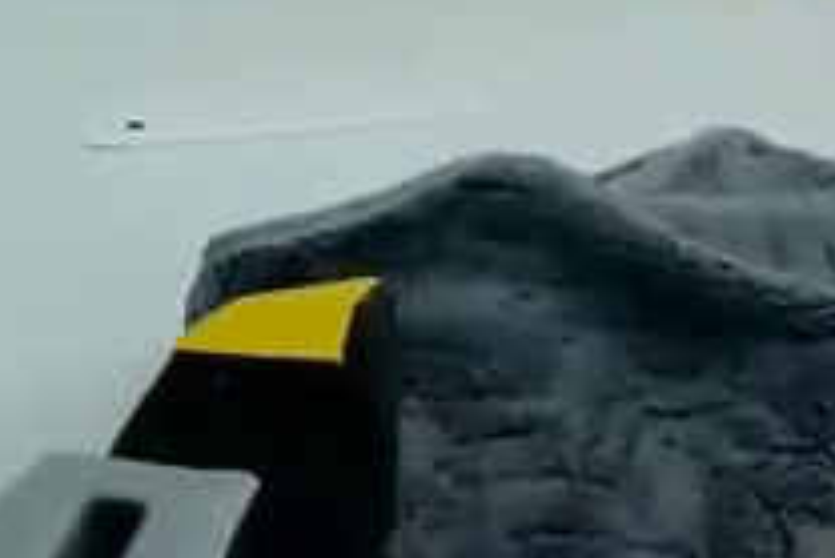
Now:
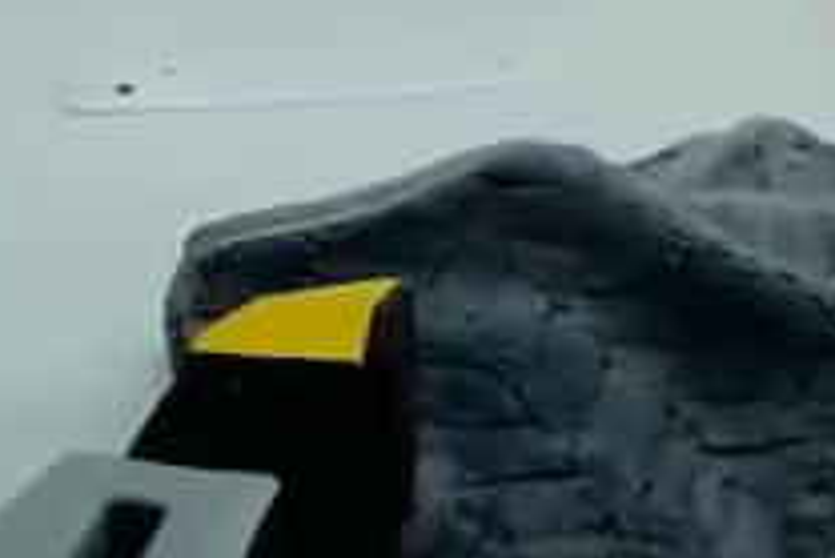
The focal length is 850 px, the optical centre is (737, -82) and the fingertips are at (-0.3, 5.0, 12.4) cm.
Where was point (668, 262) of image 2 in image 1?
[618, 255]
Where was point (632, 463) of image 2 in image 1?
[581, 421]
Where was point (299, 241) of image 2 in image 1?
[296, 247]
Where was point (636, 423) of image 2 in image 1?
[587, 389]
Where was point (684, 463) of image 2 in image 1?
[628, 423]
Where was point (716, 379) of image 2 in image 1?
[660, 353]
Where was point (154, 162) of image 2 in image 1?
[164, 189]
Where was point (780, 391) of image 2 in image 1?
[716, 363]
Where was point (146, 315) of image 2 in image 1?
[164, 321]
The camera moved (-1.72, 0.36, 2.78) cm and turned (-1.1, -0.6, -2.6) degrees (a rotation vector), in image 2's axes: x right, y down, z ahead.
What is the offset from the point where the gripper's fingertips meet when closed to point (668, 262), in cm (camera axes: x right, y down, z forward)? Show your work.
In image 1: (618, 255)
Lens distortion: too large to triangulate
Depth ≈ 18.5 cm
Right of the camera ≈ -1.6 cm
Down from the camera ≈ 8.0 cm
From the fingertips = (right, down, depth) - fingertips = (-1.6, 8.0, 18.5) - (-0.3, 5.0, 12.4) = (-1.3, 3.0, 6.1) cm
If I closed now, would that point be between the fingertips? no
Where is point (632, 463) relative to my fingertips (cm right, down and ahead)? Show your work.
In image 1: (581, 421)
Lens distortion: large, but it has little effect on this depth
Without the rotation = (581, 421) rotated by (1.1, 0.6, 2.6) degrees = (570, 391)
Parallax in y = 391 - 463 = -72 px
Pixels from centre = 391 - (-82) = 473 px
Depth = (focal length · move down - pixels from centre · move ahead) / parallax = (850 · 0.36 - 473 · 2.78) / (-72) = (306 - 1314.94) / (-72) = -1008.94 / (-72) = 14.0 cm
Right of the camera ≈ -2.0 cm
Down from the camera ≈ 10.6 cm
From the fingertips = (right, down, depth) - fingertips = (-2.0, 10.6, 14.0) - (-0.3, 5.0, 12.4) = (-1.7, 5.6, 1.6) cm
If I closed now, would that point be between the fingertips? no
